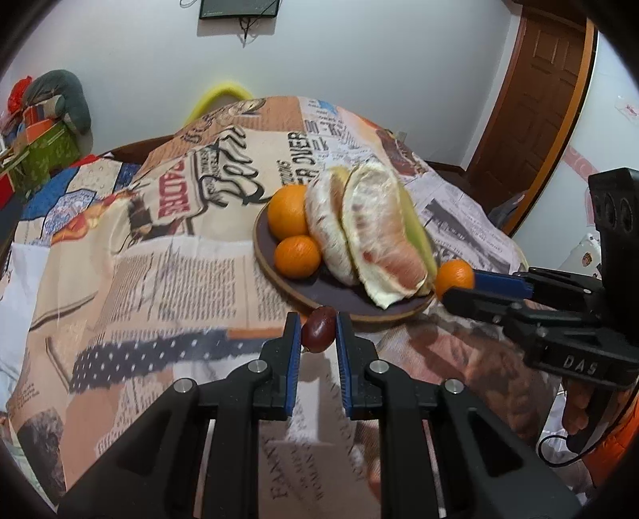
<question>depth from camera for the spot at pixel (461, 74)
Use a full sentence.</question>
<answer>As far as I can tell, the spot at pixel (461, 74) is 128.0 centimeters from the camera.</answer>
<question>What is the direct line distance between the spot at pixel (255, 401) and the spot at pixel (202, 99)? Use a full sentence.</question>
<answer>Going straight from the spot at pixel (255, 401) to the spot at pixel (202, 99) covers 148.6 centimeters.</answer>
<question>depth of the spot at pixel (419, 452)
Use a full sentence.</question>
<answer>Looking through the camera, the spot at pixel (419, 452) is about 4.2 centimeters away.</answer>
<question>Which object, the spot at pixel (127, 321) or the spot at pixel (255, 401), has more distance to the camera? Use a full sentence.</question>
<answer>Of the spot at pixel (127, 321) and the spot at pixel (255, 401), the camera is farther from the spot at pixel (127, 321).</answer>
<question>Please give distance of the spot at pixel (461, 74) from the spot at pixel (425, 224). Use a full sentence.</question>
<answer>Between the spot at pixel (461, 74) and the spot at pixel (425, 224), the distance is 195.0 centimeters.</answer>
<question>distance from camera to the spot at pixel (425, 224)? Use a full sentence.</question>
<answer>The range from the camera to the spot at pixel (425, 224) is 30.5 centimeters.</answer>
